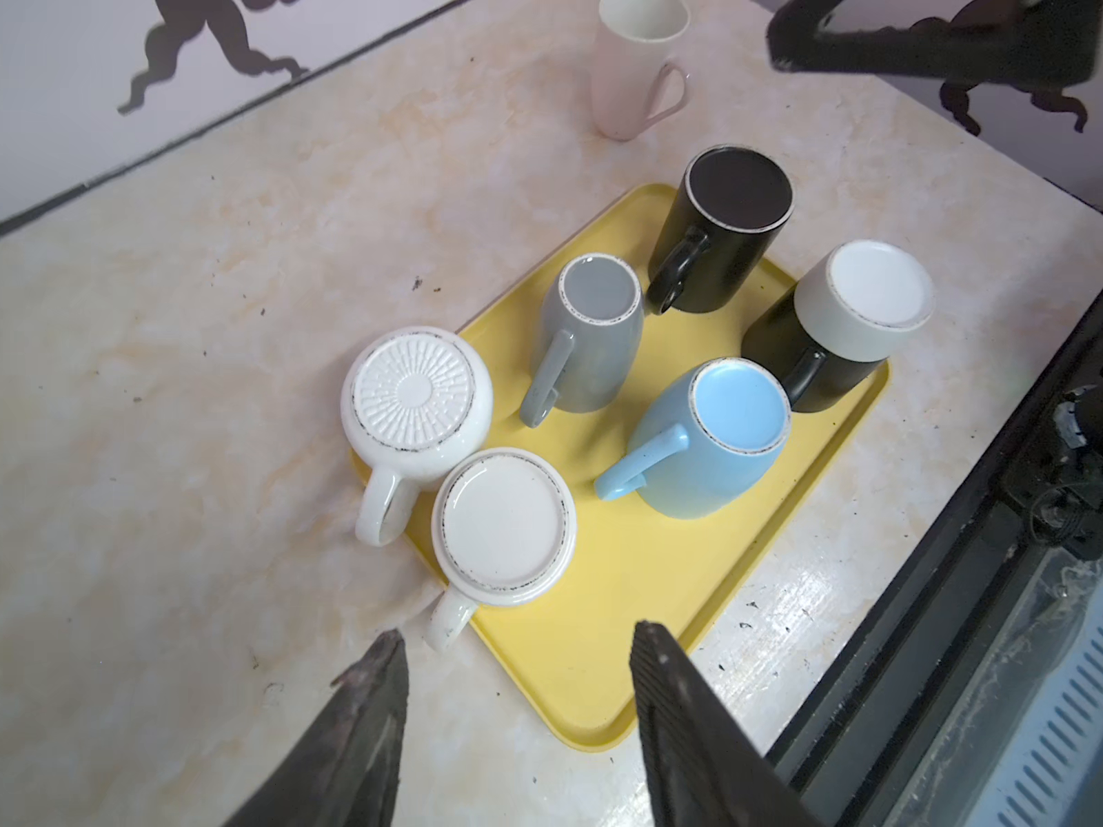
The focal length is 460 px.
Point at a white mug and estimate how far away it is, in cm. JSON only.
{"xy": [622, 81], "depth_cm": 42.9}
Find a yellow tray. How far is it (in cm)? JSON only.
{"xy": [655, 566], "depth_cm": 32.6}
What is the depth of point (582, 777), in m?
0.282
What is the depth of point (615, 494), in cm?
33.1
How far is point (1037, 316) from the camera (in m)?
0.413
